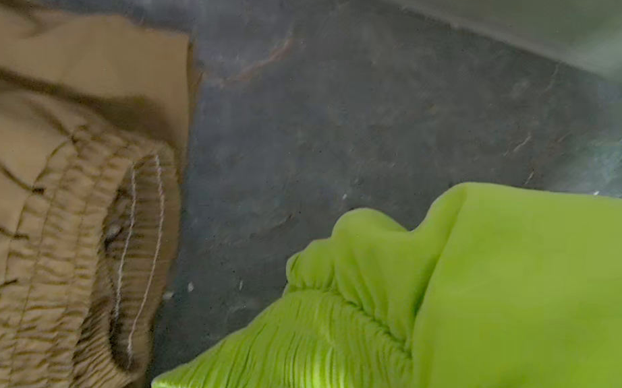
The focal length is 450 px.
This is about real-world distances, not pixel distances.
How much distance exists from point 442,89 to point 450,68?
27 mm

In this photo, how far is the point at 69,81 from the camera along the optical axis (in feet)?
1.123

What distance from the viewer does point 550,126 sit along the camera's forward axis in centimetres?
49.2

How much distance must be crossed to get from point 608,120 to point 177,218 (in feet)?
1.722

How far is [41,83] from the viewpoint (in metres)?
0.339

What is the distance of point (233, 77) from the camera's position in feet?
1.295

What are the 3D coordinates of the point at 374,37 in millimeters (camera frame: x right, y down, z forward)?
(64, -143, 439)

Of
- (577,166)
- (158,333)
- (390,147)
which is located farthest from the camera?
(577,166)

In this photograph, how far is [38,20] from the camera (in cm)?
34.0

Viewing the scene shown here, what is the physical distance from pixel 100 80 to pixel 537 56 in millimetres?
446

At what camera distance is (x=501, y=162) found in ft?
1.512

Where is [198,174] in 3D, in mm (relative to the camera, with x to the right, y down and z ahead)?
(-78, -14, 375)

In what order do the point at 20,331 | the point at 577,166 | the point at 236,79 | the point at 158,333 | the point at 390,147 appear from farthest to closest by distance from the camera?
the point at 577,166 → the point at 390,147 → the point at 236,79 → the point at 158,333 → the point at 20,331

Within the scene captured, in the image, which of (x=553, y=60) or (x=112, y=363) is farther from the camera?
(x=553, y=60)

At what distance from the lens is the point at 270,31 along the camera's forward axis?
410 millimetres

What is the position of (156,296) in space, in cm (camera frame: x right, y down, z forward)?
(-9.4, 6.2, 33.7)

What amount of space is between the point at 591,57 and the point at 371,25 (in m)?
0.320

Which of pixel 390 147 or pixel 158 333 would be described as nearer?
pixel 158 333

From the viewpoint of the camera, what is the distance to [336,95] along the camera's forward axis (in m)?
0.418

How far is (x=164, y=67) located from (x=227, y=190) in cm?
9.1

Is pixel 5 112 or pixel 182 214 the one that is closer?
pixel 5 112

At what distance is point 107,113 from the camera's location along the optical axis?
347 millimetres

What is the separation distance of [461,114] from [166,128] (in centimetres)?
27.4
